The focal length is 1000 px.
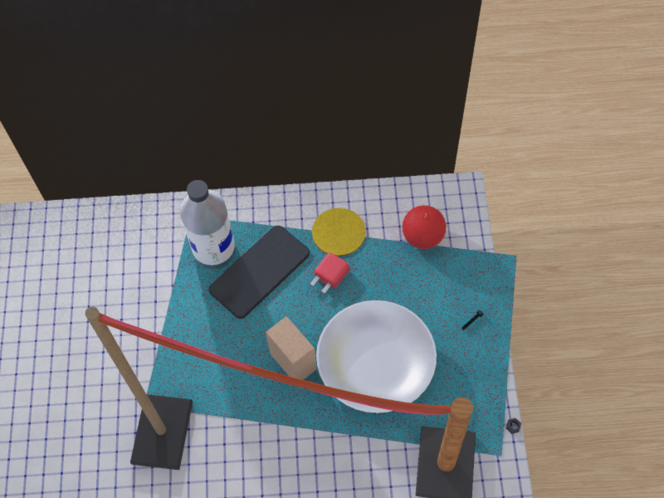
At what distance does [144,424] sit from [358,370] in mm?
325

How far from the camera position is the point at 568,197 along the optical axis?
2401 millimetres

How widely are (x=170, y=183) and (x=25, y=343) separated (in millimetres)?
597

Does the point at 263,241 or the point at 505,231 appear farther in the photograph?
the point at 505,231

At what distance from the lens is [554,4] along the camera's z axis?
2675 mm

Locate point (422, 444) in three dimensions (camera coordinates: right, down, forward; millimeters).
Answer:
(131, 281, 1429)

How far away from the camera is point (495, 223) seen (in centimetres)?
237.2

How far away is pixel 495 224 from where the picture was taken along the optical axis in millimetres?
2371

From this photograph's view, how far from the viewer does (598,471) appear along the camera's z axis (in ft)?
6.87

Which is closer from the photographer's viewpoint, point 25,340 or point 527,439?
point 25,340

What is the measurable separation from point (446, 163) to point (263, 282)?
63.3 centimetres

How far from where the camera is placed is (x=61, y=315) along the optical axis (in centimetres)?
155.4

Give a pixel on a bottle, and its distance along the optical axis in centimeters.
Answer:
(207,226), 146.3 centimeters

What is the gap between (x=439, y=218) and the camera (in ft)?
5.08

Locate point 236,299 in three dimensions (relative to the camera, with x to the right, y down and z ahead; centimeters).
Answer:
(-14.8, 7.8, 154.9)

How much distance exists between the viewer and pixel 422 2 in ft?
5.26

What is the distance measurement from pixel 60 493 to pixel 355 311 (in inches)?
19.84

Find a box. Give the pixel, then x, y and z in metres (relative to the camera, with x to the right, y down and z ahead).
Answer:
(291, 349), at (-0.058, 0.144, 1.423)

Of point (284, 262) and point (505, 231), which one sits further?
point (505, 231)
